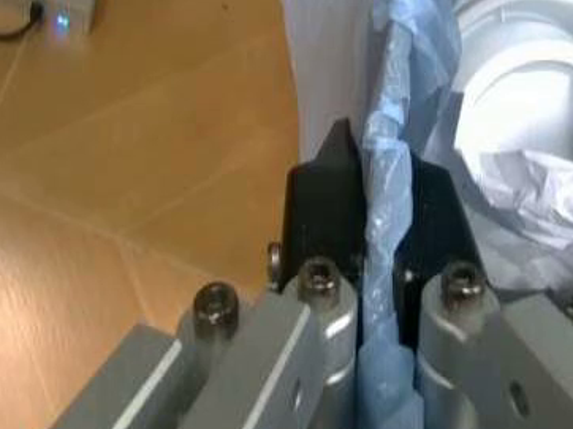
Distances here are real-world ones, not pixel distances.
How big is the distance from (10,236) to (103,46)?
235 millimetres

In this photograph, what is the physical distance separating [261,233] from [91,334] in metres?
0.256

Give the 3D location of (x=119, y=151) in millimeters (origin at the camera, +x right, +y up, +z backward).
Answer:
(-236, 69, -740)

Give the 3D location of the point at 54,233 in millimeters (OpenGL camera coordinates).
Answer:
(-302, -17, -693)

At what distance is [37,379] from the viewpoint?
65.8 centimetres

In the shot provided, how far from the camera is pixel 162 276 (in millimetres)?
733

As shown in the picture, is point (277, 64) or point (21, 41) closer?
point (21, 41)

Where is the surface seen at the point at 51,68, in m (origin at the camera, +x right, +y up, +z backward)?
(-0.327, 0.154, -0.723)

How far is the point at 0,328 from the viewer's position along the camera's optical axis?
653 mm

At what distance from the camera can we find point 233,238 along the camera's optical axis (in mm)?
778

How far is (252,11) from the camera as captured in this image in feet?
2.808

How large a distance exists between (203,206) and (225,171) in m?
0.054

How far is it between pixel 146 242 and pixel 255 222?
0.161 metres

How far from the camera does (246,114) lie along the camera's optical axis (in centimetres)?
81.9

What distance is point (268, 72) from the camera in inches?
33.23

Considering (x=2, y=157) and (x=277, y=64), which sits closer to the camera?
(x=2, y=157)

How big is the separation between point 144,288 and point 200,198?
124 millimetres

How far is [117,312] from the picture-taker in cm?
70.6

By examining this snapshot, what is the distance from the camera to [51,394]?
2.170 feet

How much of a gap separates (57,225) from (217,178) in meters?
0.222
